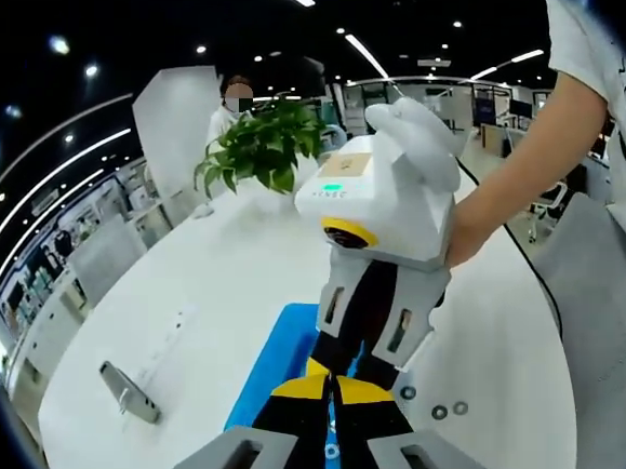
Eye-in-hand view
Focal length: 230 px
Prompt: distance camera the surface at (317, 70)
Report lengths in feet. Roughly is fine.
Response: 5 ft

Prompt: What's the camera's distance to the surface at (401, 91) (feet)? Roughly is fine.
Response: 15 ft

Prompt: please estimate depth for the surface at (437, 108)
Report lengths in feet. Roughly is fine.
Response: 15 ft

Prompt: Camera-to-surface at (500, 240) range (feet)? Roughly is fine.
Response: 1 ft

Prompt: Which sits closer to the camera, the surface at (441, 342) or the surface at (354, 84), in this frame?
Response: the surface at (441, 342)

